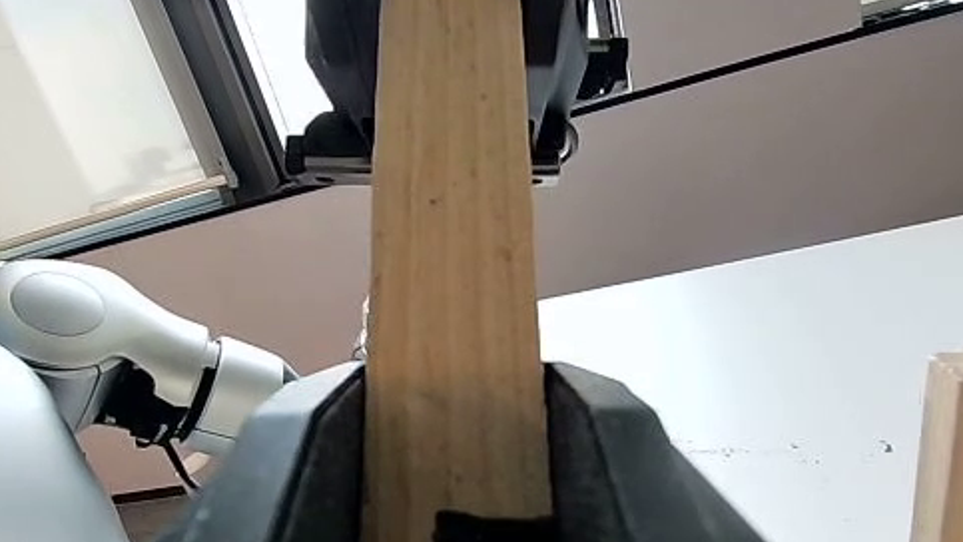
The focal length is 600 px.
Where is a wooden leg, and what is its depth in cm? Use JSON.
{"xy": [457, 443], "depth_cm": 9.5}
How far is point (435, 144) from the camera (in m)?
0.118
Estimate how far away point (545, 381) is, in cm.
9.8
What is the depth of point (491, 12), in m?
0.132
